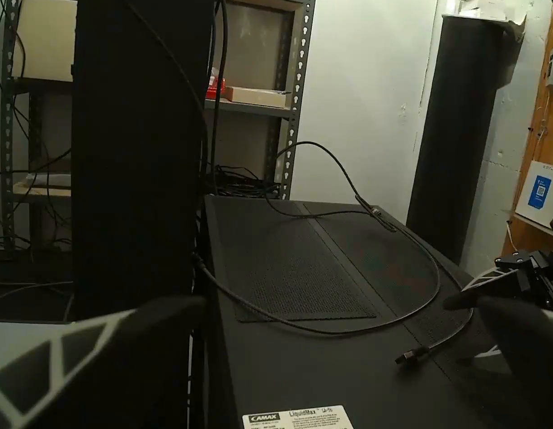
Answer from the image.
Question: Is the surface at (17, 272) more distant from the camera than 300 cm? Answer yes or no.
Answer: No.

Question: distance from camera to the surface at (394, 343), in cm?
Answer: I'd estimate 38.8 cm.

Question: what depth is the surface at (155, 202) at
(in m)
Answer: Roughly 0.517 m.

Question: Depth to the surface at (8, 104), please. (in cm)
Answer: 132.2 cm, roughly.

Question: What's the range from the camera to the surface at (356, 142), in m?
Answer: Depth: 1.885 m.

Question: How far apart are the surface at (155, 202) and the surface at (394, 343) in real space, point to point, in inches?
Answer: roughly 12.0 in

